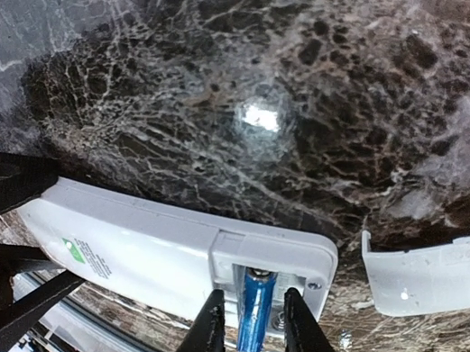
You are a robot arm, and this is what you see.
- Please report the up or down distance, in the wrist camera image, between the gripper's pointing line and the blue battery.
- Up 0.4cm
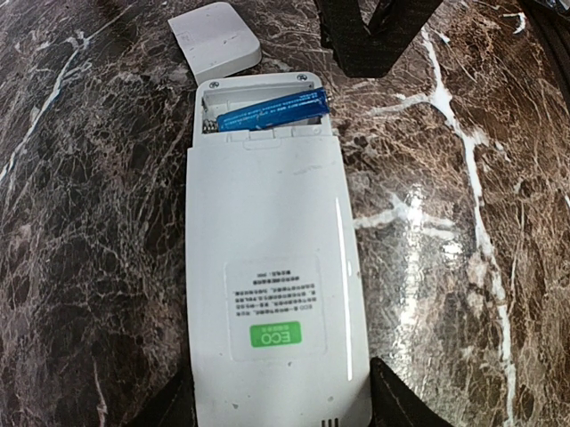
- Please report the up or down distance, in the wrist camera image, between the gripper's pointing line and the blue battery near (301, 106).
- Up 8.0cm
